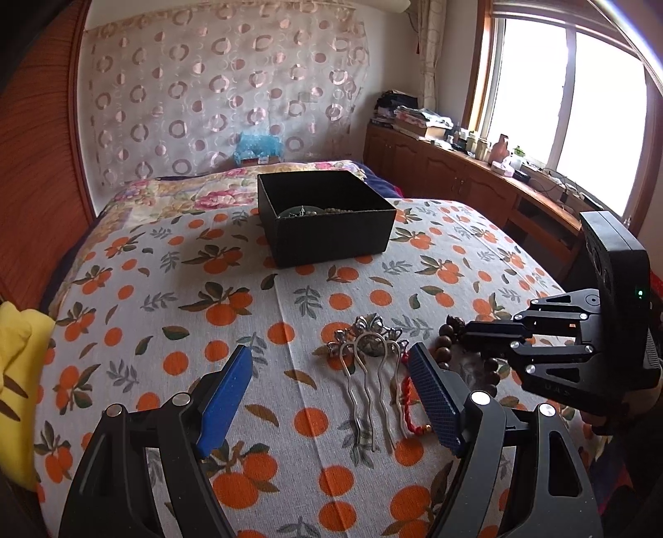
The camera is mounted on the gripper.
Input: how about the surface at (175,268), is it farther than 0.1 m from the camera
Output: yes
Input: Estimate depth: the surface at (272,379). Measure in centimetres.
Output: 16.3 cm
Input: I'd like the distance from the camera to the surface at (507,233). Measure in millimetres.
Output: 1179 mm
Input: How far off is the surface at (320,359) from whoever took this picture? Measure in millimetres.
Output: 181 mm
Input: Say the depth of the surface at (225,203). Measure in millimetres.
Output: 974 mm
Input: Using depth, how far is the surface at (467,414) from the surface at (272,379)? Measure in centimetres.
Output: 13.1 cm
